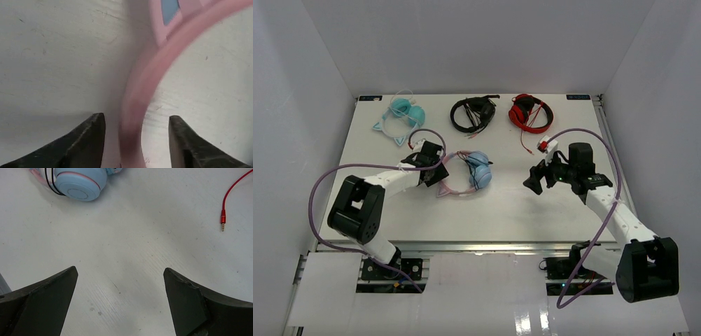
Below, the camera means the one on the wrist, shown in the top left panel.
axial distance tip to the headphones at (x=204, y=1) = 0.032 meters.
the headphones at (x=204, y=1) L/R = Right.
